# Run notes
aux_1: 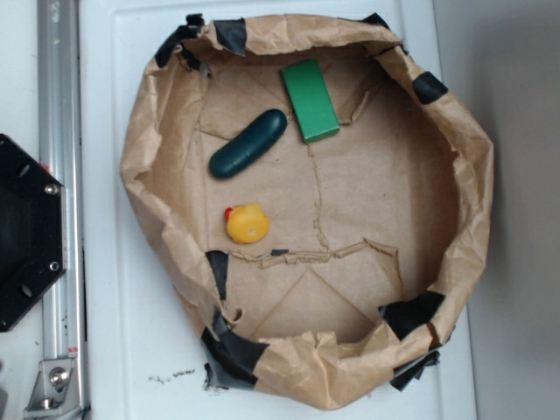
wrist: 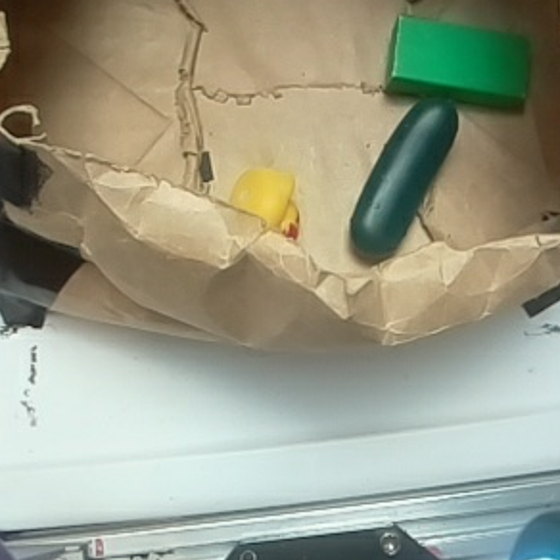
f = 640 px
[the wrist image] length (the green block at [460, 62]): 7 centimeters
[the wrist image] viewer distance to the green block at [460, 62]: 28 centimeters
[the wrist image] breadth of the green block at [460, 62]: 3 centimeters
